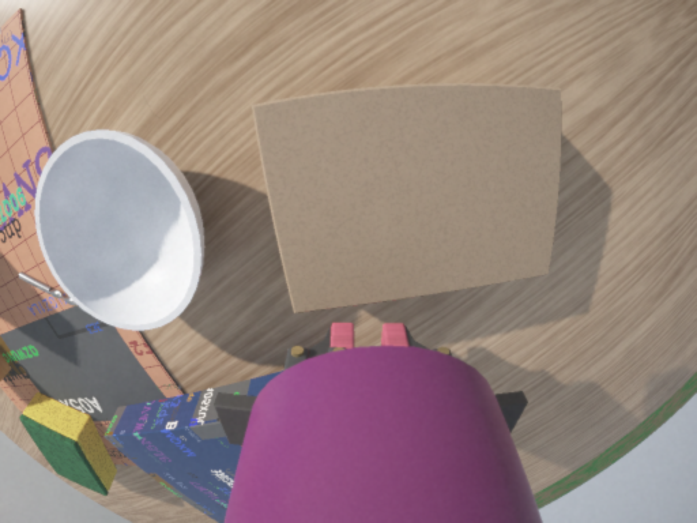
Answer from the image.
The camera is separated from the sponge @ (70,443) by 16.8 cm.
Comparing how far the spot at pixel (330,27) and the bowl @ (120,229) are from the camera, the farther is the bowl @ (120,229).
For the box @ (410,188) versus the spot at pixel (213,322), the deeper object is the spot at pixel (213,322).
The spot at pixel (21,245) sits 13.5 cm from the camera.
Between the spot at pixel (432,338) and the spot at pixel (279,8), the nearer to the camera turns out to be the spot at pixel (279,8).
Subtracting the depth of the spot at pixel (3,218) from that of the spot at pixel (696,300) gives 6.8 cm.
